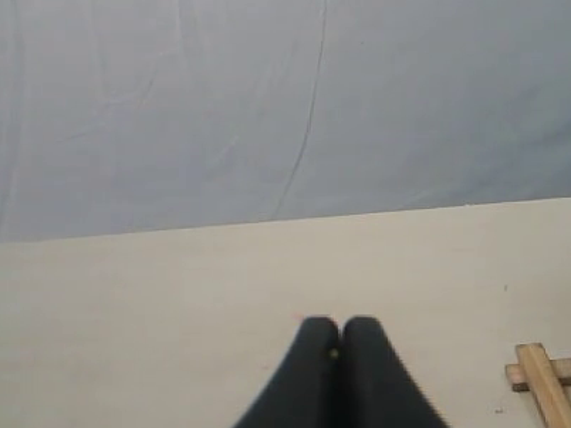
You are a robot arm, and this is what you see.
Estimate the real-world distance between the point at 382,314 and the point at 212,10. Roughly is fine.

42 centimeters.

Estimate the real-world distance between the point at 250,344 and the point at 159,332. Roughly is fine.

8 centimeters.

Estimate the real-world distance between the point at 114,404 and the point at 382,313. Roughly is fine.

20 centimeters.

